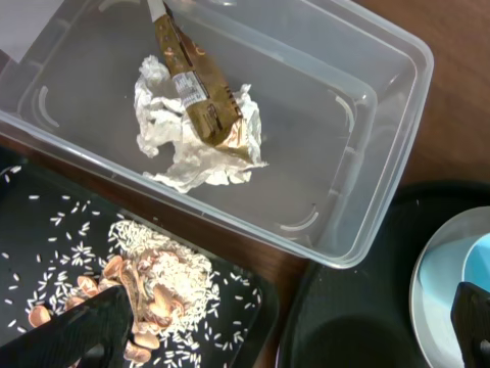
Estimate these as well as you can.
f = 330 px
- To get the tool pointing straight at the shallow black tray at <349, 330>, which way do I go and by how much?
- 5.1 cm to the right / 18.5 cm down.
- Fingertips: closer than 10 cm to the white tissue? Reply YES or NO.
- NO.
- Question for the scene: gripper goes 30 cm ahead in its facing direction — is the shallow black tray at <349, 330> still beyond it? Reply YES or NO.
- NO.
